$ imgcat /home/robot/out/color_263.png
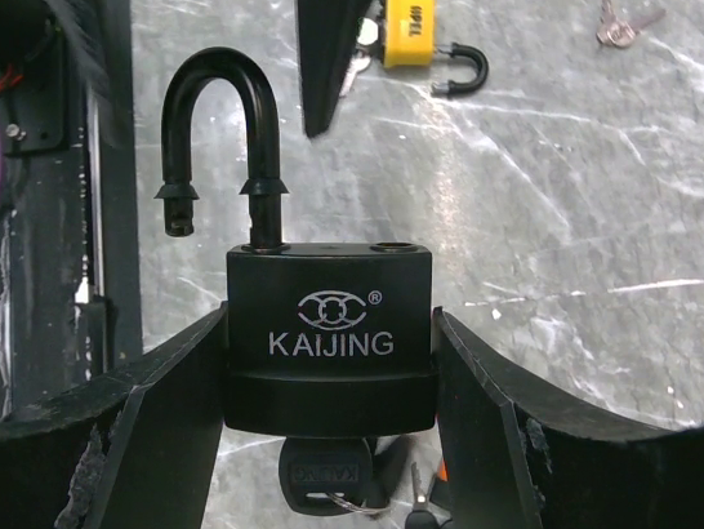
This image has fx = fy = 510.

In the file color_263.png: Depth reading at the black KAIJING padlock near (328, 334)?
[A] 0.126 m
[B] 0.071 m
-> [A] 0.126 m
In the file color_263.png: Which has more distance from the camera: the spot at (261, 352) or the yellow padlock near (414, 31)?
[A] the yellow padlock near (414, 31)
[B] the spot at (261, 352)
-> [A] the yellow padlock near (414, 31)
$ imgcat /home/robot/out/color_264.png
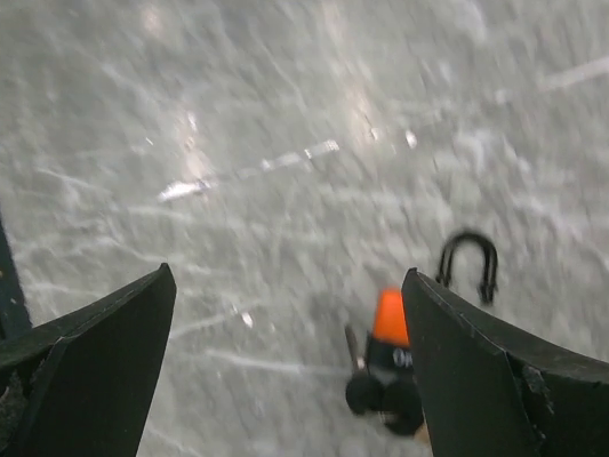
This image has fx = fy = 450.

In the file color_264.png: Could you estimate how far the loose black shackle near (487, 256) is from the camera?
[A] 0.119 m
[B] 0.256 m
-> [B] 0.256 m
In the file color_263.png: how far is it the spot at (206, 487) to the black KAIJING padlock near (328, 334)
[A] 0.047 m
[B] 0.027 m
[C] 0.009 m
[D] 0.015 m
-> [A] 0.047 m
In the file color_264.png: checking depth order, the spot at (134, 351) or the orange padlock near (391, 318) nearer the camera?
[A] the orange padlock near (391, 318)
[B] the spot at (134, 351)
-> [B] the spot at (134, 351)
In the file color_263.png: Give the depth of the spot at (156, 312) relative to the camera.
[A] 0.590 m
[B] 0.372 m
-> [B] 0.372 m
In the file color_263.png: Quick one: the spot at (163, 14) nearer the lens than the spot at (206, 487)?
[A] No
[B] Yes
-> [A] No
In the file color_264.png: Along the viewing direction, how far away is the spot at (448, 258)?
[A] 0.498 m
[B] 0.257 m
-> [B] 0.257 m
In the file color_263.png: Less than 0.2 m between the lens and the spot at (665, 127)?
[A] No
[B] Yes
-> [A] No
